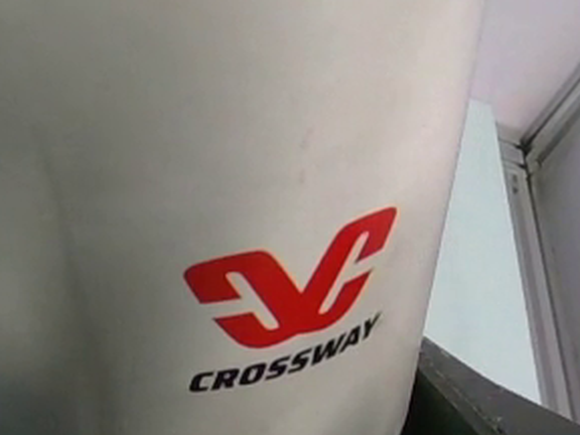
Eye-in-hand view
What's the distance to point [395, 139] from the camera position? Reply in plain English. In this image, the depth of point [395, 139] is roughly 69 mm.
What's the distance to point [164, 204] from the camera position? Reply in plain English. In this image, the depth of point [164, 204] is roughly 64 mm.
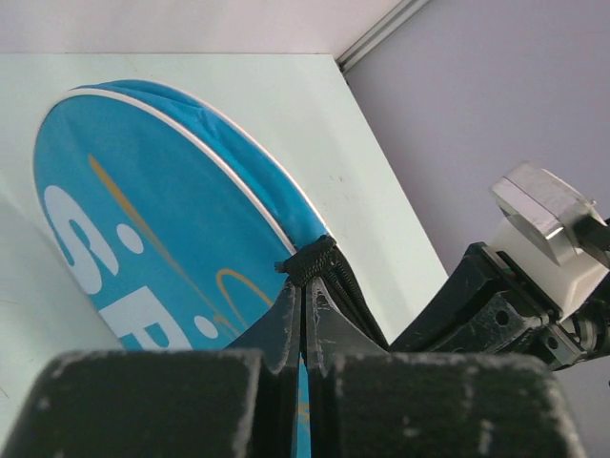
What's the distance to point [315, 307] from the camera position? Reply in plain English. In this image, the depth of point [315, 307] is roughly 109 mm.
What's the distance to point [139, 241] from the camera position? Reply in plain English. In this image, the depth of point [139, 241] is roughly 220 mm.
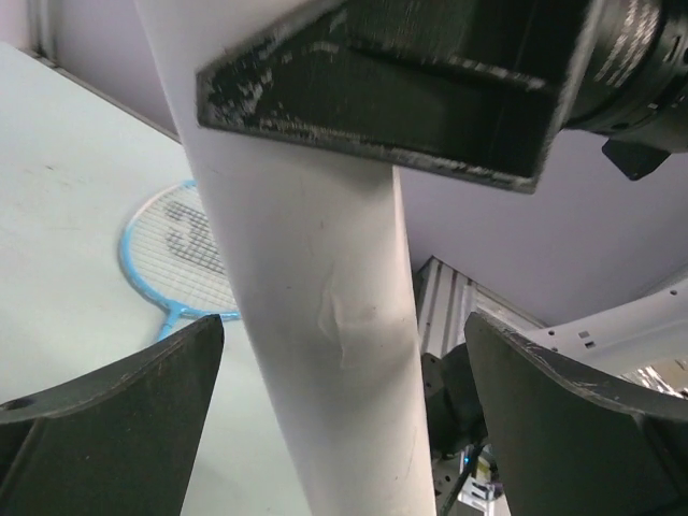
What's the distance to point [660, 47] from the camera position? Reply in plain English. In this image, the depth of point [660, 47] is roughly 140 mm.
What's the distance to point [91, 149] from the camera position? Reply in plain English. In this image, the depth of point [91, 149] is roughly 550 mm.
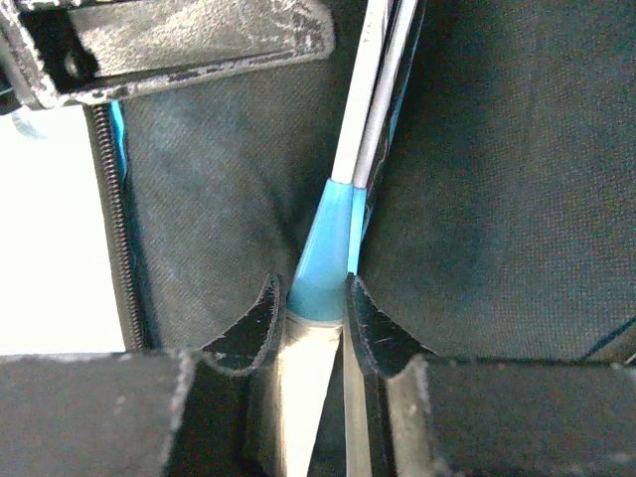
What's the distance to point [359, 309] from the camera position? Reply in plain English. In this image, the depth of point [359, 309] is roughly 105 mm.
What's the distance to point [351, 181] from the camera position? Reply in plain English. In this image, the depth of point [351, 181] is roughly 131 mm.
